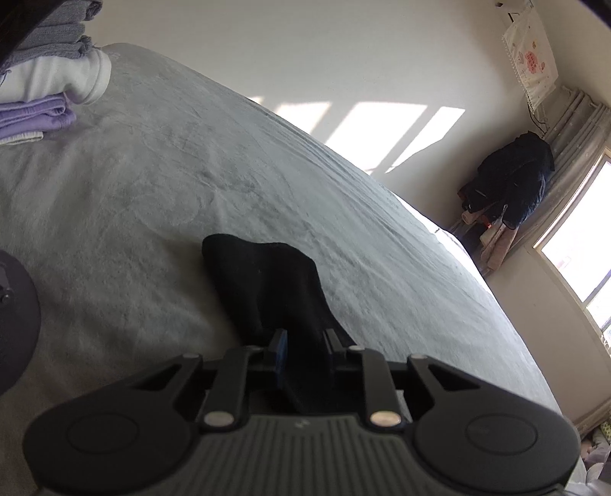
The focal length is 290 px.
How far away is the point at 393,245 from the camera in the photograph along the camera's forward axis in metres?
0.510

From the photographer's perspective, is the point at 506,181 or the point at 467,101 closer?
the point at 467,101

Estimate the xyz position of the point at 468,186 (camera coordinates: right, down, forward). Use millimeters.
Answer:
(1295, -646, 1888)

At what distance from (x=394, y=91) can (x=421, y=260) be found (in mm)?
1259

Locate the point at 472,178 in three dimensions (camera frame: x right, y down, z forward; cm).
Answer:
(140.9, -74.9, 197.3)

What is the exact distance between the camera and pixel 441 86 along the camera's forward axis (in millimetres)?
1334

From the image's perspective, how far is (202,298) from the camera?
151 millimetres

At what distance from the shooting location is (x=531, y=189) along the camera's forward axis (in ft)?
5.055

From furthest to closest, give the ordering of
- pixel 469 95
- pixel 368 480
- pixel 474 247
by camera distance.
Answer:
pixel 474 247, pixel 469 95, pixel 368 480

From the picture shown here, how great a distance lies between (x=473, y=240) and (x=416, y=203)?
600mm

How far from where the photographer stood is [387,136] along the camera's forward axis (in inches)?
60.53

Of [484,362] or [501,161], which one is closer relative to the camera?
[484,362]

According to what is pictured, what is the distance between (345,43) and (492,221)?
159.5cm

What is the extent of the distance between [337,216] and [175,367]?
35.8cm

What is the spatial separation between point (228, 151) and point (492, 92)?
2110mm

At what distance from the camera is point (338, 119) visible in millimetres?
1384

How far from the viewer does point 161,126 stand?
27.5 centimetres

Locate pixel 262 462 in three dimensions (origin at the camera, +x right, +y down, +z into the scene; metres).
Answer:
(-0.008, 0.039, 0.047)

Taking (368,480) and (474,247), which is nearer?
(368,480)

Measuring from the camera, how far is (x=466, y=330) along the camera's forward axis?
43.6 centimetres

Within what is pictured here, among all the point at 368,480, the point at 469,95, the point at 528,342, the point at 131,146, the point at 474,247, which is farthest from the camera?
the point at 474,247

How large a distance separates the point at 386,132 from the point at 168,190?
1.630 metres

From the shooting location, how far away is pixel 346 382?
96 mm
